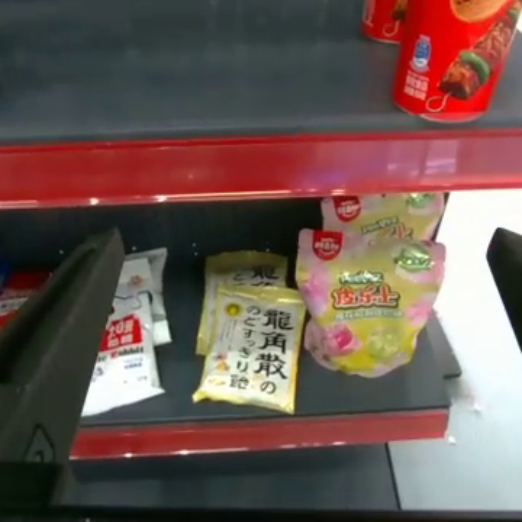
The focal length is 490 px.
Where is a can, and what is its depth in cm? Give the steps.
Pixel: (460, 31)
Endpoints: (400, 45), (504, 65)
Apparent size = √((504 − 400)² + (65 − 45)²) = 106 px
Physical size ≈ 6.3 cm
Distance = focal length × physical size ÷ apparent size = 490 × 6.3 ÷ 106 = 29.1 cm
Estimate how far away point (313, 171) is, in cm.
31.2
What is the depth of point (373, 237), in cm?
56.7
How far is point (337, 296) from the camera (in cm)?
60.1
